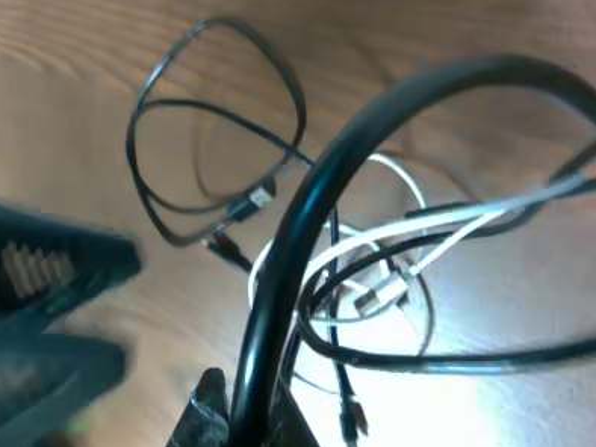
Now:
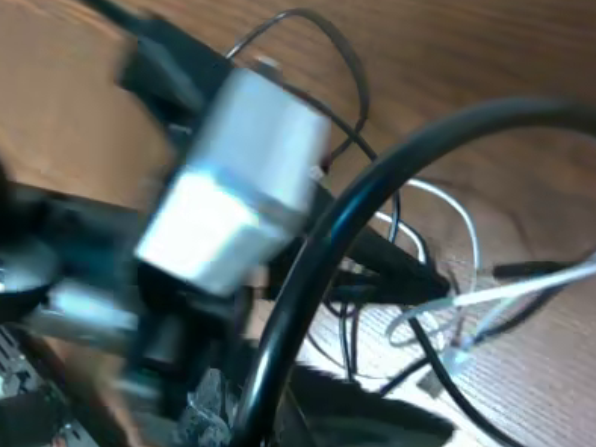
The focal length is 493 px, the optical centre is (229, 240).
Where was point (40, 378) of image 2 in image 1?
hidden
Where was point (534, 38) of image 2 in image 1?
[471, 28]
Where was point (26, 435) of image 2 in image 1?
out of view
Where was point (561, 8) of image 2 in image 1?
out of view
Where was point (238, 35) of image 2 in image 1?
[160, 53]
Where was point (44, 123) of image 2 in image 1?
out of view
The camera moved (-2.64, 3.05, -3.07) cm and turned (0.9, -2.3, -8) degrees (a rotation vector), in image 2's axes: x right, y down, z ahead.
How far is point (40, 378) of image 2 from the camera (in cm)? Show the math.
In image 1: hidden, so can't triangulate
Depth by eye ≈ 57.1 cm
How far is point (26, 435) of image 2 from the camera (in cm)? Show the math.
In image 1: out of view, so can't triangulate
Depth by eye ≈ 51.3 cm
